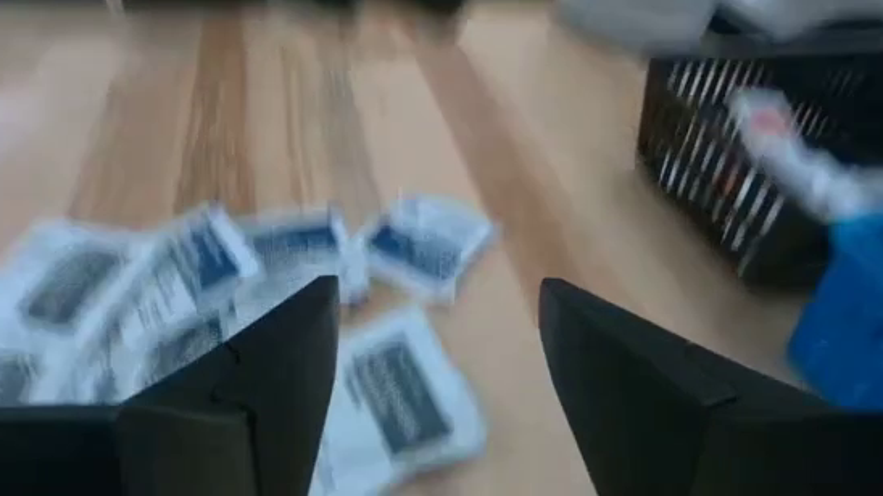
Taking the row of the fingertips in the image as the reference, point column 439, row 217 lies above it.
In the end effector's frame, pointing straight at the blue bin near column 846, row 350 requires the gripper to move down.
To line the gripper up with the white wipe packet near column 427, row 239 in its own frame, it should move 0.2 inches right and 1.2 inches down.
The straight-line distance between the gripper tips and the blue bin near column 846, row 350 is 5.5 inches.
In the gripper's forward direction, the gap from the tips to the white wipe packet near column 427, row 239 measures 3.9 inches.
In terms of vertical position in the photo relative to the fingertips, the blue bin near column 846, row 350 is further down.
